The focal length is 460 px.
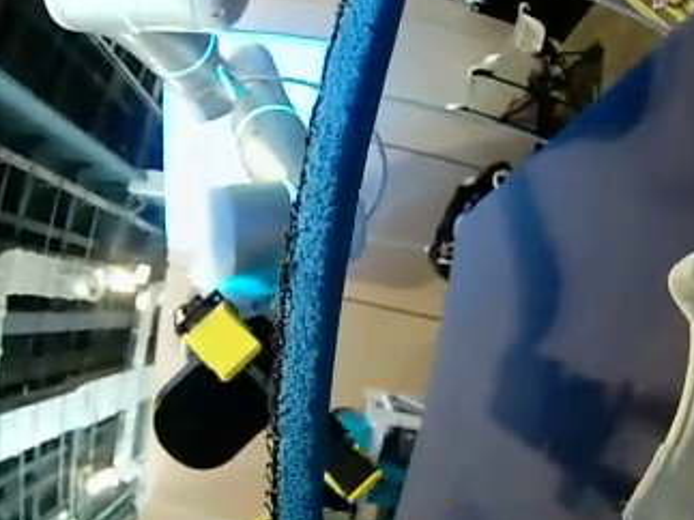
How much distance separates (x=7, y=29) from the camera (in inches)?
122.09

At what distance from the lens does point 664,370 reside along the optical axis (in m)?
0.27

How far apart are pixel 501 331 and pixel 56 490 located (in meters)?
6.33

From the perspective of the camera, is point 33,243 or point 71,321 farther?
point 71,321

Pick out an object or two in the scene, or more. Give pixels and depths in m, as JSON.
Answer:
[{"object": "insole", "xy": [319, 241], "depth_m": 0.057}]

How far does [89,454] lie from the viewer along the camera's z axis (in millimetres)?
5284

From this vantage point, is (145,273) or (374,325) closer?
(374,325)

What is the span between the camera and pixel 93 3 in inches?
11.84

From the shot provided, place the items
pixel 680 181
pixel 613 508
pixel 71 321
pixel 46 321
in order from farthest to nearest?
1. pixel 71 321
2. pixel 46 321
3. pixel 680 181
4. pixel 613 508

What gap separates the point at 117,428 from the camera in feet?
19.24

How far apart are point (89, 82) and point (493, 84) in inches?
190.59

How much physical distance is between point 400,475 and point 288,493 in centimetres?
204.0

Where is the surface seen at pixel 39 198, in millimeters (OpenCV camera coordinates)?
(-3516, -864, 4414)

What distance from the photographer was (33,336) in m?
4.36

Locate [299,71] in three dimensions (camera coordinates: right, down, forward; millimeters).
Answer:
(-162, -719, 1619)

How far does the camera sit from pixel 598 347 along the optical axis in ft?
1.21

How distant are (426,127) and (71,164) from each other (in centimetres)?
464.9

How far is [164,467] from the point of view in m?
2.36
